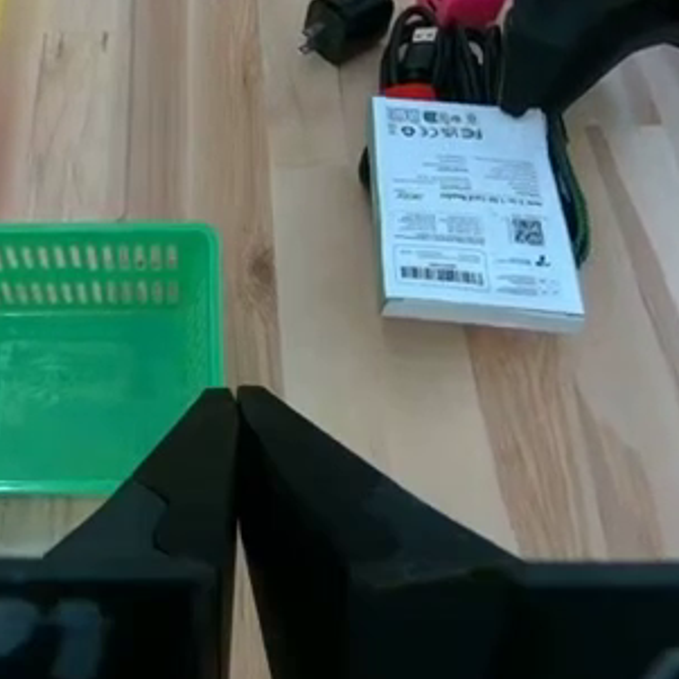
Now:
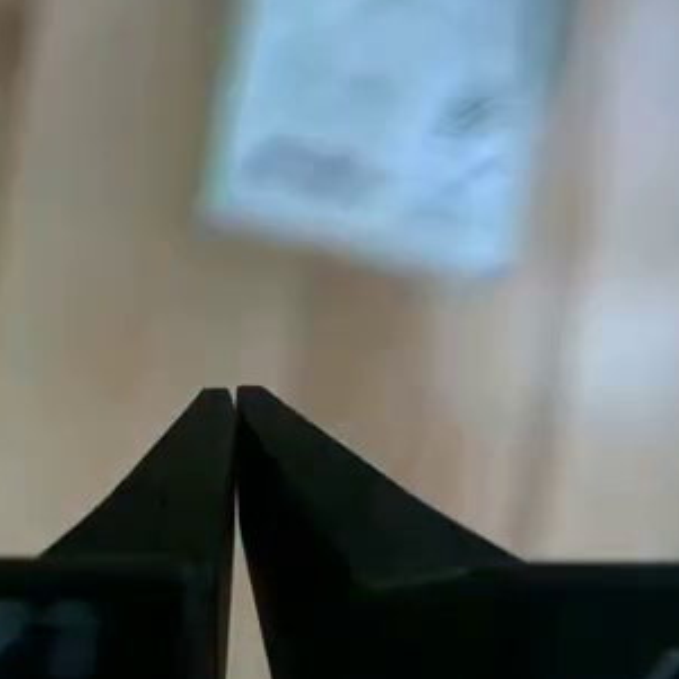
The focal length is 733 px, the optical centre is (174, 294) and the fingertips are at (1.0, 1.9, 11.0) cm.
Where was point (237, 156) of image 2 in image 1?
[393, 275]
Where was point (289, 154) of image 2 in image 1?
[424, 266]
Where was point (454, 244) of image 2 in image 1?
[549, 305]
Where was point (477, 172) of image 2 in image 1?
[544, 264]
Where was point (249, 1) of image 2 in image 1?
[378, 192]
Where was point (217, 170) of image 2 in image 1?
[382, 287]
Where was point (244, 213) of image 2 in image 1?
[407, 304]
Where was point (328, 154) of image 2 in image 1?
[449, 264]
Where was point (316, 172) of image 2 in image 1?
[444, 275]
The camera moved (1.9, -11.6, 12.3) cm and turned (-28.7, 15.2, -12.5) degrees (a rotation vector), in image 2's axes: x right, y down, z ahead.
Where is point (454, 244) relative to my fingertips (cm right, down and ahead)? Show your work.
Match in image 1: (549, 305)
Lens distortion: small
With the camera's turn undone = (549, 305) rotated by (28.7, -15.2, 12.5) degrees = (380, -8)
Parallax in y = -8 - 244 = -252 px
Pixels from centre = -8 - 294 = -302 px
Depth = (focal length × move down - pixels from centre × move ahead) / parallax = (733 × (-11.6) - (-302) × 12.3) / (-252) = (-8502.8 - (-3714.6)) / (-252) = -4788.2 / (-252) = 19.0 cm
Right of the camera = (x - centre x) × depth / focal length = (454 - 174) × 19.0 / 733 = 7.3 cm
Down from the camera = (y - centre y) × depth / focal length = (244 - 294) × 19.0 / 733 = -1.3 cm
From the fingertips = (right, down, depth) - fingertips = (7.3, -1.3, 19.0) - (1.0, 1.9, 11.0) = (6.3, -3.2, 8.0) cm
Between the fingers? no
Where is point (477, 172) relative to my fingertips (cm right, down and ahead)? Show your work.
Match in image 1: (544, 264)
Lens distortion: small
With the camera's turn undone = (544, 264) rotated by (28.7, -15.2, 12.5) degrees = (392, -53)
Parallax in y = -53 - 172 = -225 px
Pixels from centre = -53 - 294 = -347 px
Depth = (focal length × move down - pixels from centre × move ahead) / parallax = (733 × (-11.6) - (-347) × 12.3) / (-225) = (-8502.8 - (-4268.1)) / (-225) = -4234.7 / (-225) = 18.8 cm
Right of the camera = (x - centre x) × depth / focal length = (477 - 174) × 18.8 / 733 = 7.8 cm
Down from the camera = (y - centre y) × depth / focal length = (172 - 294) × 18.8 / 733 = -3.1 cm
From the fingertips = (right, down, depth) - fingertips = (7.8, -3.1, 18.8) - (1.0, 1.9, 11.0) = (6.8, -5.0, 7.8) cm
Between the fingers? no
